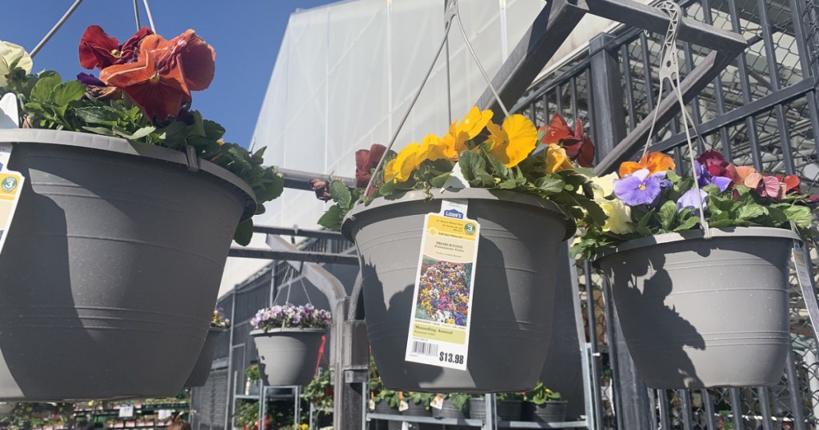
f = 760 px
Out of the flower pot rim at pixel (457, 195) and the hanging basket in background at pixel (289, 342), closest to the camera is the flower pot rim.
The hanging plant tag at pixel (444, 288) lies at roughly 32.8 inches from the camera.
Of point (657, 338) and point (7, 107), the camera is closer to point (7, 107).
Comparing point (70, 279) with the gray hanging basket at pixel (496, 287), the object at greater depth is the gray hanging basket at pixel (496, 287).
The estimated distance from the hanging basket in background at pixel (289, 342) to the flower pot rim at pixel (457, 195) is 87.9 inches.
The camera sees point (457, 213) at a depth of 33.8 inches.
